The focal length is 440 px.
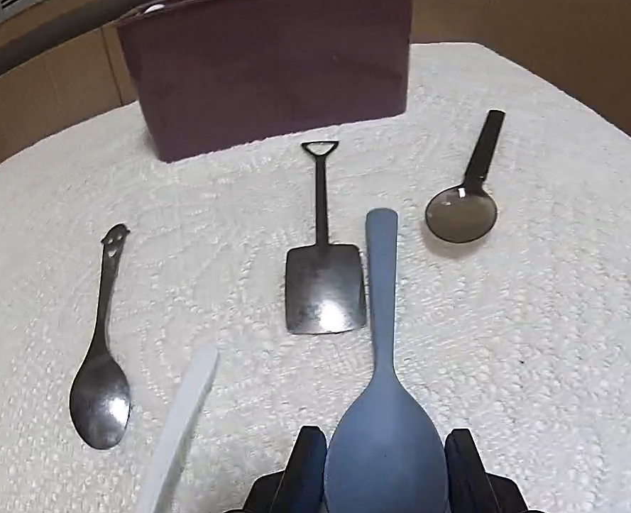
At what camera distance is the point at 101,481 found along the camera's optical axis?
0.416ft

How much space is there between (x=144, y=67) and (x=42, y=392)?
0.617ft

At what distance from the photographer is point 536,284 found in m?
0.17

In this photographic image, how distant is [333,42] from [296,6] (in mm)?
35

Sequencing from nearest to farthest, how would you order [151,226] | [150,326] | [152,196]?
[150,326] → [151,226] → [152,196]

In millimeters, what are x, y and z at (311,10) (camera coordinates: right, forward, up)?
(-8, 233, 148)

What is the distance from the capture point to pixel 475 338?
0.15 metres

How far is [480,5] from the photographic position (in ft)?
1.39

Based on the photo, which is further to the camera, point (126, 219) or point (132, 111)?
point (132, 111)

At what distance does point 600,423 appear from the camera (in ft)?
0.38

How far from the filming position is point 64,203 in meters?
0.27

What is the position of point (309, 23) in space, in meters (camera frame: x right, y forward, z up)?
(-0.008, 0.239, 0.142)

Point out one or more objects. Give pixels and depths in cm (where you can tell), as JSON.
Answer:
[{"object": "white spoon", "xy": [179, 432], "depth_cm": 13.9}, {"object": "dark spoon", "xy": [101, 391], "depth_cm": 14.9}, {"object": "maroon holder", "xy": [267, 64], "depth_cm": 25.2}, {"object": "blue spoon", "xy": [385, 460], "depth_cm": 10.1}, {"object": "smoky clear spoon", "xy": [462, 213]}, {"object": "small shovel-shaped spoon", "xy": [324, 283], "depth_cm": 17.6}]

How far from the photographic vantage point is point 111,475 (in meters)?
0.13

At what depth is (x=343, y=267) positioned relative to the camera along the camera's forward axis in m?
0.18

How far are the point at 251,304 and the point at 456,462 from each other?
0.11 metres

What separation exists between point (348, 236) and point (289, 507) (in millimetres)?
139

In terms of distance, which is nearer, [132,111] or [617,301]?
[617,301]
